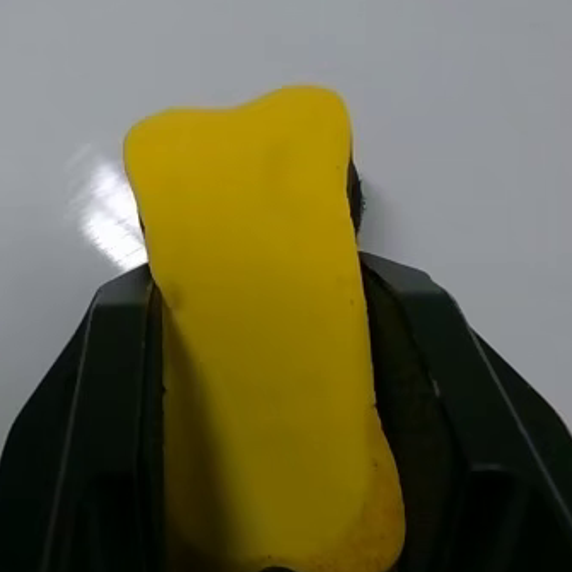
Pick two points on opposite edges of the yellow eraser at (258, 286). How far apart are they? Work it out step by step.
True span ~ 6.3 cm
Endpoints: (240, 105), (288, 567)
Span in the image = sqrt((288 - 240)**2 + (567 - 105)**2) = 464 px
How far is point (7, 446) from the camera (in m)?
0.066
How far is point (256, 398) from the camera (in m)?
0.081
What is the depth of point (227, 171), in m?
0.097
